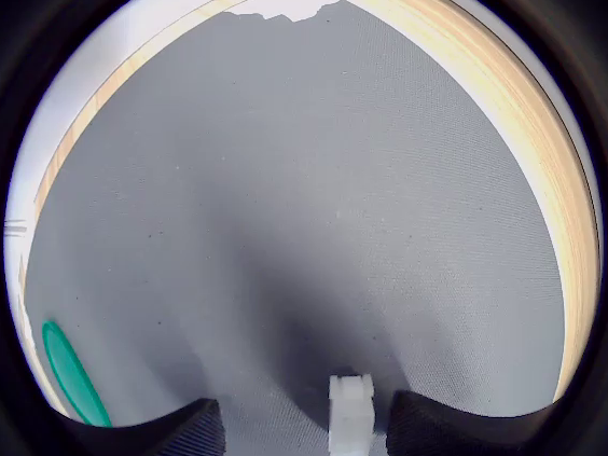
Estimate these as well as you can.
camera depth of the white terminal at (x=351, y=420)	6 centimeters
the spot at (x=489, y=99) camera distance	8 centimeters
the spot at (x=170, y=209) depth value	9 centimeters
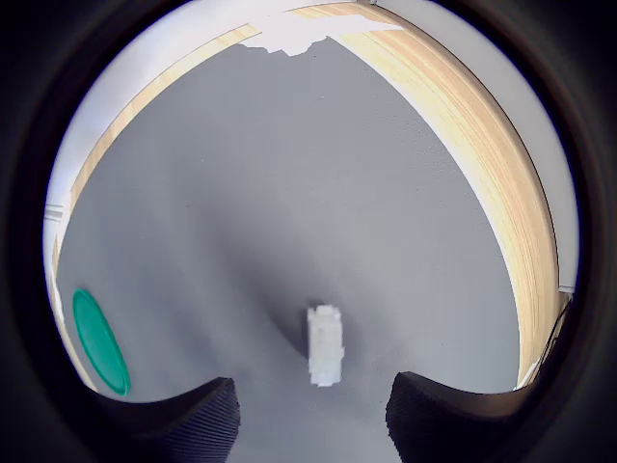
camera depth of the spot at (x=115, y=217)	11 centimeters
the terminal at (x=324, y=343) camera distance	8 centimeters
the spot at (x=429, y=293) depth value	11 centimeters
